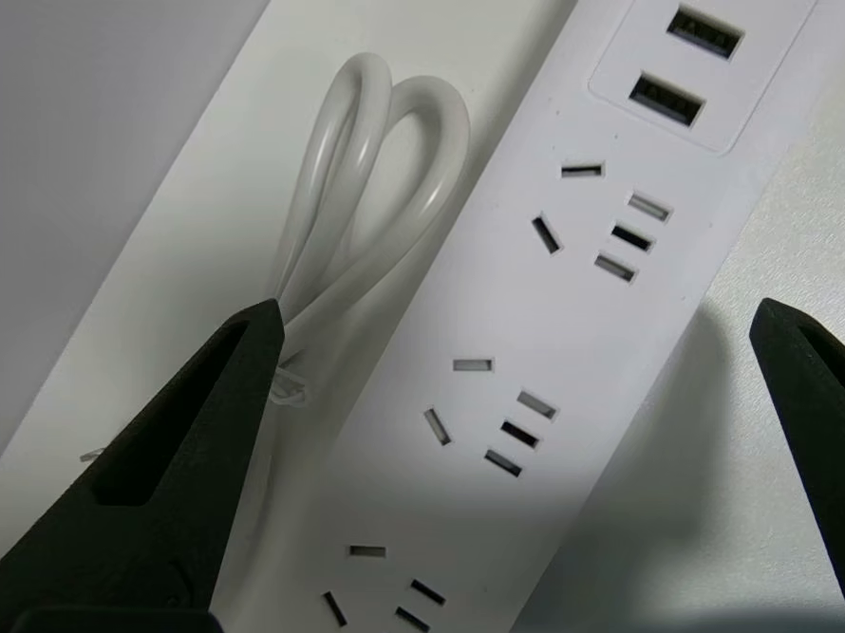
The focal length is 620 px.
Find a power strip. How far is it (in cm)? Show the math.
Position in the image: (661, 120)
Endpoints: (433, 265), (649, 388)
Apparent size = √((649 − 433)² + (388 − 265)²) = 249 px
Real size ≈ 4.7 cm
Depth = focal length × real size ÷ apparent size = 620 × 4.7 ÷ 249 = 11.7 cm
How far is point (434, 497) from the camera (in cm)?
12.1
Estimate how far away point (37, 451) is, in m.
0.18
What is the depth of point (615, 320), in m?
0.12
